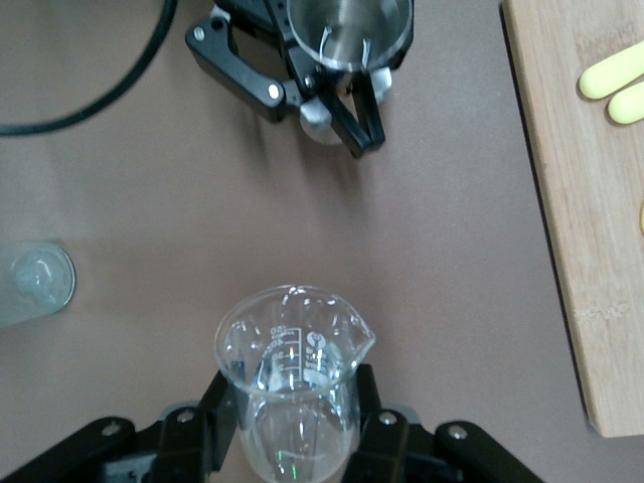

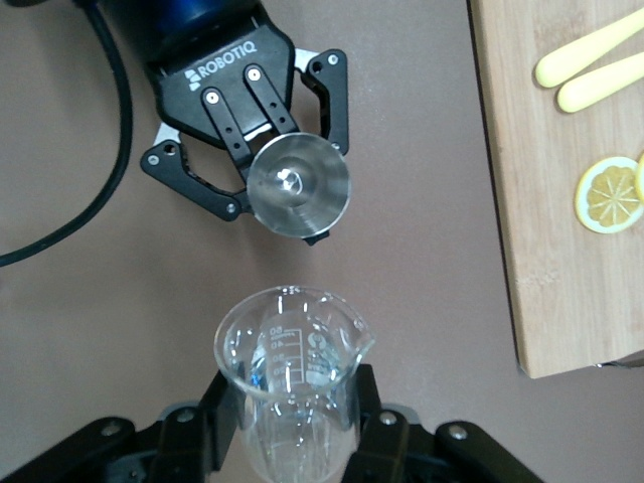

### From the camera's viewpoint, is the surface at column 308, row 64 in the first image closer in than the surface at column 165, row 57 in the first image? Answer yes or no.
yes

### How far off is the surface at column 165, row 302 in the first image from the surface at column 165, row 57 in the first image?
approx. 212 millimeters

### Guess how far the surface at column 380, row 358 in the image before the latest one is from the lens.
approx. 318 millimeters

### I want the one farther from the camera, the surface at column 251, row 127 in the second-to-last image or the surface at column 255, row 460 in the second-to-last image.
the surface at column 251, row 127 in the second-to-last image

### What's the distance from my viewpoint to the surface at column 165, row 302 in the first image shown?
approx. 348 millimeters

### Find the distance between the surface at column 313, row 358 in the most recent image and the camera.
approx. 151 millimeters

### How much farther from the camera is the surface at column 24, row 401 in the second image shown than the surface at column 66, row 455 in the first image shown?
242 millimeters

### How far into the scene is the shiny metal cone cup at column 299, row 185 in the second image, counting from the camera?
approx. 173 millimeters

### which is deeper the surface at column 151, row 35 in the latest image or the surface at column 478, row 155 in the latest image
the surface at column 478, row 155 in the latest image

